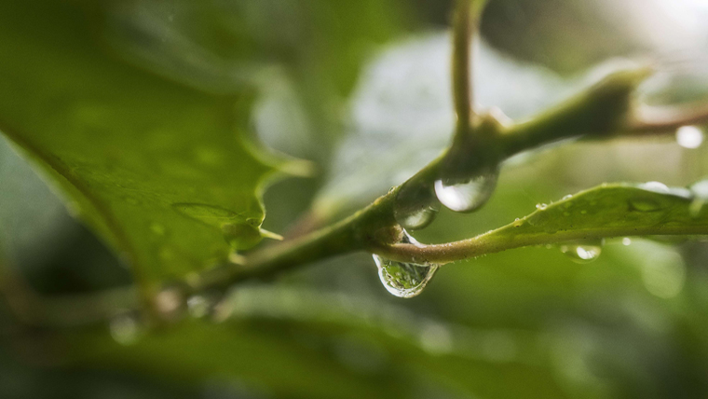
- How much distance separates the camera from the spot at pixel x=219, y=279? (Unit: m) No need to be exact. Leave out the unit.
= 0.07
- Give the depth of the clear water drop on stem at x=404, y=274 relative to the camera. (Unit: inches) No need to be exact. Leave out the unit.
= 2
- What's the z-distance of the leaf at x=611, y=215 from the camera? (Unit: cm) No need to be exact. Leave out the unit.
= 5
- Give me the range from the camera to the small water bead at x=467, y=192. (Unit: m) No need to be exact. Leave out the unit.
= 0.05
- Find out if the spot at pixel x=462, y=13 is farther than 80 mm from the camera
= no
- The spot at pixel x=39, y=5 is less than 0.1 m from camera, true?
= yes
